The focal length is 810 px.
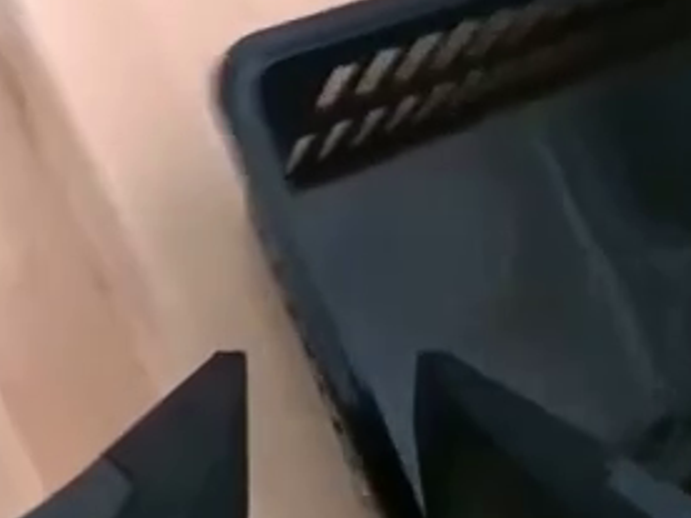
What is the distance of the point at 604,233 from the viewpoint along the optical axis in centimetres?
30.7

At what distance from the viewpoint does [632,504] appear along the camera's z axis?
2.76 inches

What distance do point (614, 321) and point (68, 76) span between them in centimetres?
21.9

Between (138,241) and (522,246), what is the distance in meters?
0.138

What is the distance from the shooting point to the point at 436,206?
0.942ft

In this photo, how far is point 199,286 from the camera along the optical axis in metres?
0.302

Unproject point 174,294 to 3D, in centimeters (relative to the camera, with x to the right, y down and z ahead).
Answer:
(-6.4, 1.3, 29.8)

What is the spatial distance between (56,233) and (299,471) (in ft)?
0.414

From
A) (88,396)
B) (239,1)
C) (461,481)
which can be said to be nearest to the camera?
(461,481)

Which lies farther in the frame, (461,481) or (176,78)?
(176,78)

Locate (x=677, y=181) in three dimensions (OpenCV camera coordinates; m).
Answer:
(0.121, -0.029, 0.318)

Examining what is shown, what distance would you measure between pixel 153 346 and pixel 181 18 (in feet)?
0.424

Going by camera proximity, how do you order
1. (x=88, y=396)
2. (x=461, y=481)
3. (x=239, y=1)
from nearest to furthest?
1. (x=461, y=481)
2. (x=88, y=396)
3. (x=239, y=1)

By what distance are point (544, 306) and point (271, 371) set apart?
10.1cm

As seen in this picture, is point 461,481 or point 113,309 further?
point 113,309

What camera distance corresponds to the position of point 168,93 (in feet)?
1.014

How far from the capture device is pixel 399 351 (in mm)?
280

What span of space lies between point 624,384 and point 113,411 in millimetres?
183

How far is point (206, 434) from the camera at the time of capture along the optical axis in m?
0.079

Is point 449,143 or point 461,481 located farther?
point 449,143

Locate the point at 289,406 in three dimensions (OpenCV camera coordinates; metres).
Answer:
(-0.022, 0.056, 0.308)

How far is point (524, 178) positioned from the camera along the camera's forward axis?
0.980 ft

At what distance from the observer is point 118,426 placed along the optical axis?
283 millimetres
